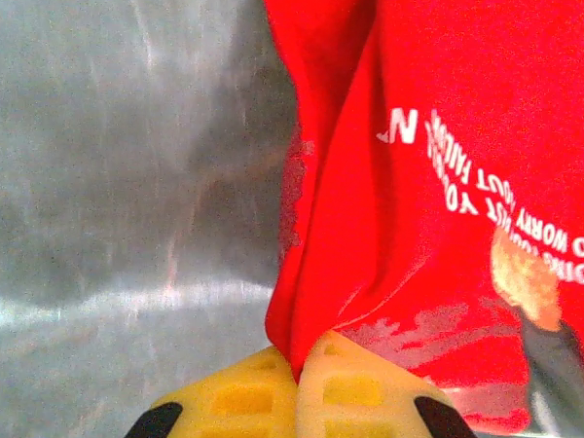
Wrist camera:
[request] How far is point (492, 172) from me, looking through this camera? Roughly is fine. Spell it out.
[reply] fifteen centimetres
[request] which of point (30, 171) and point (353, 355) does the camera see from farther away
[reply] point (30, 171)
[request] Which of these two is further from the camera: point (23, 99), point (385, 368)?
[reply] point (23, 99)
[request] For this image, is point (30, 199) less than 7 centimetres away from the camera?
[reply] nope
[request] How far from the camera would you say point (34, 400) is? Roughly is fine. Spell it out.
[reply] thirteen centimetres
